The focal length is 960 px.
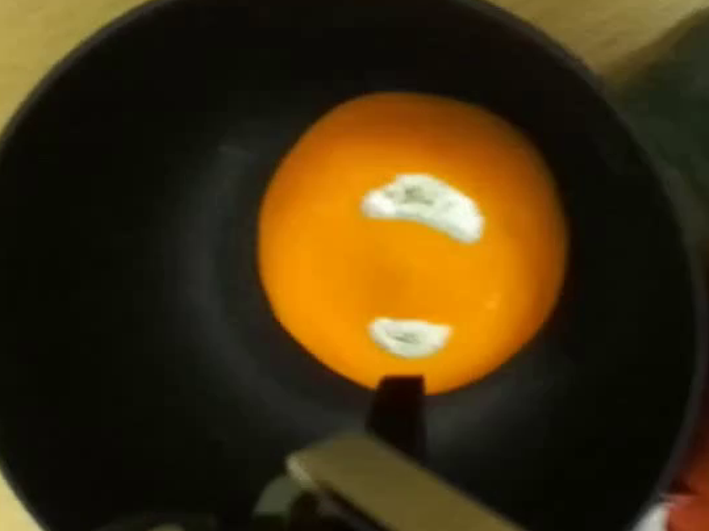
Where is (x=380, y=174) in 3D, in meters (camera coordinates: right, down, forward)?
(0.007, -0.022, 0.231)

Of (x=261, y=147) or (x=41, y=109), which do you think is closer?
(x=41, y=109)

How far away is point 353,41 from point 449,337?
0.248 ft

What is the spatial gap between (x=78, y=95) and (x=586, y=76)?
0.354 feet

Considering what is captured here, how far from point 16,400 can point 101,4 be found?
0.11 meters

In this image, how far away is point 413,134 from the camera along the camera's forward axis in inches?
9.21

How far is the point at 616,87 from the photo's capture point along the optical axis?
0.26m

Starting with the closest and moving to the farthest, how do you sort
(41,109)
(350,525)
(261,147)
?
(350,525) → (41,109) → (261,147)

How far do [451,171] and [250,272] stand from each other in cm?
7.8

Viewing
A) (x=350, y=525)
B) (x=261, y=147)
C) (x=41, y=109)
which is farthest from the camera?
(x=261, y=147)

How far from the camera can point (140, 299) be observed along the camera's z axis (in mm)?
273

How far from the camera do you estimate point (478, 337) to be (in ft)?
0.78

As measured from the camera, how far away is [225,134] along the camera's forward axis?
0.27 m

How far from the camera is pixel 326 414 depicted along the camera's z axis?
29.0cm

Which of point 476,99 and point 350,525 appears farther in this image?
point 476,99

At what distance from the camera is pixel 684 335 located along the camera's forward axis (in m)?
0.22

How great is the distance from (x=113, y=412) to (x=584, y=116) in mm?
144

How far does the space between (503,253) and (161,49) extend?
3.54 inches

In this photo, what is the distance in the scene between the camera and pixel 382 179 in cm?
23.1

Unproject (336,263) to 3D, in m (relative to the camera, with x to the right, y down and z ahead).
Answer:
(-0.004, 0.000, 0.235)

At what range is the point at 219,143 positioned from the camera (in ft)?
0.87

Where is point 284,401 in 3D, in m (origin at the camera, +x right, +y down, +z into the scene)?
(-0.020, 0.040, 0.290)
